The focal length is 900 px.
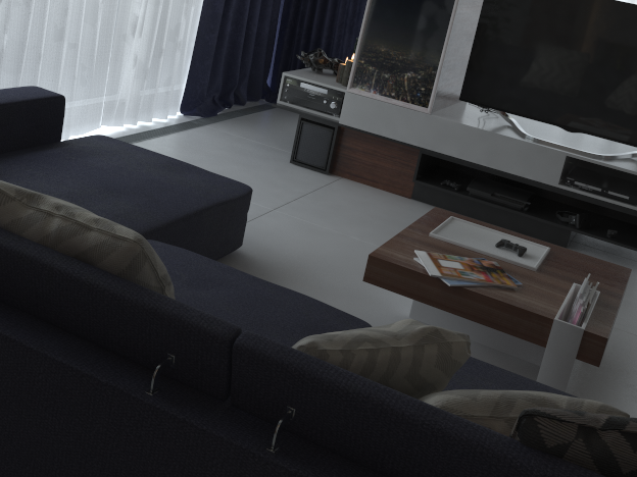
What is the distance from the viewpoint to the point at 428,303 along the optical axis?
121 inches

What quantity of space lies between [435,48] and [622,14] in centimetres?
95

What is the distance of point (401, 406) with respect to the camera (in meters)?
1.66

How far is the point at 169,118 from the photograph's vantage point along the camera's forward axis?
225 inches

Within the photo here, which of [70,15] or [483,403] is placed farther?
[70,15]

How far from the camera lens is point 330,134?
5149 mm

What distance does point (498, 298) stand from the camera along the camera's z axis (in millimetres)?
2993

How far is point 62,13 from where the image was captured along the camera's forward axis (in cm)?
439

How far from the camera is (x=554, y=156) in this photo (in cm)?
467

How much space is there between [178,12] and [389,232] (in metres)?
2.03

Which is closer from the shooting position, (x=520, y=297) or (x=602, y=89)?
(x=520, y=297)

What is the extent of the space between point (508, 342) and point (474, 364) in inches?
34.9

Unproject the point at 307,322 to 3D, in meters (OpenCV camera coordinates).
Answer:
(-0.03, 0.23, 2.58)

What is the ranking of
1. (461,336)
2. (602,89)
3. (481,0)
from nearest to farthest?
(461,336), (602,89), (481,0)

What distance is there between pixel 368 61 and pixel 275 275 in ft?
5.85

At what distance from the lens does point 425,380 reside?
190cm

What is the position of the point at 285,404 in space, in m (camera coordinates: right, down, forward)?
(-0.06, 0.31, 1.77)

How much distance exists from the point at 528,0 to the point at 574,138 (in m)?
0.84

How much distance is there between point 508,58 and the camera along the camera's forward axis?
484 centimetres

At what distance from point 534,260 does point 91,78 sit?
262 cm

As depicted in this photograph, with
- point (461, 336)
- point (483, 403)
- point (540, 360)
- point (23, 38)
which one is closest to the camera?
point (483, 403)

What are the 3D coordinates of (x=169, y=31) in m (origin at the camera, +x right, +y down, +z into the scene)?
(-0.91, -1.27, 5.41)

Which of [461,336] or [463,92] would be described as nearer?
[461,336]
